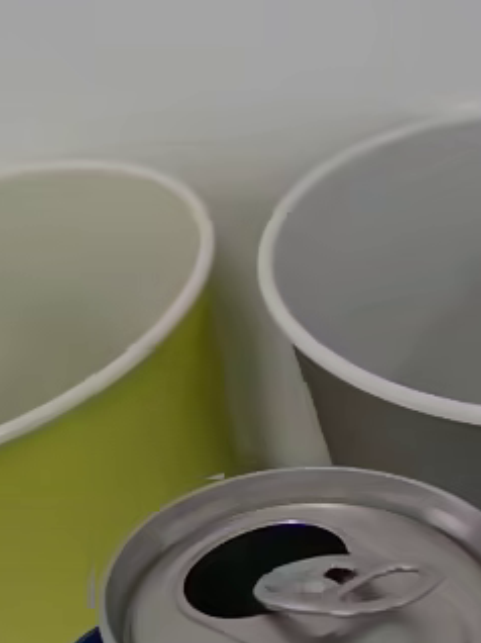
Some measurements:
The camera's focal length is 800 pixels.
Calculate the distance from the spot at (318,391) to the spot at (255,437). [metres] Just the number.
0.251
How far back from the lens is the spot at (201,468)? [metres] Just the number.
0.331
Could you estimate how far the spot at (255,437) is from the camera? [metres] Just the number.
0.517
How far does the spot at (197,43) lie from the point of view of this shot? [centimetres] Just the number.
36.2
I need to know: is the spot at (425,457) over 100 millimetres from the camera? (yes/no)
Yes
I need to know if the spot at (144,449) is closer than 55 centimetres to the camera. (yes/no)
Yes
